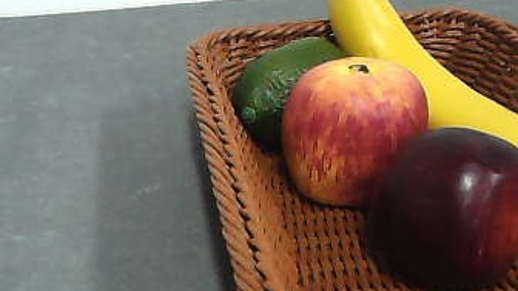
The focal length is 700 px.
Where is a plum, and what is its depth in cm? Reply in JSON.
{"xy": [452, 207], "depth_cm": 26.5}
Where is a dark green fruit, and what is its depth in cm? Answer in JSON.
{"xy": [275, 82], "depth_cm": 38.3}
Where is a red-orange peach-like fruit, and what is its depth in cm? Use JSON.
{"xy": [352, 128], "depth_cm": 31.8}
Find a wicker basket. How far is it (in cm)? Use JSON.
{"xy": [272, 288], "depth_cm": 22.4}
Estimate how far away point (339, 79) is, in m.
0.327
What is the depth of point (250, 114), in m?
0.388
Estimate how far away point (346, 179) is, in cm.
33.3
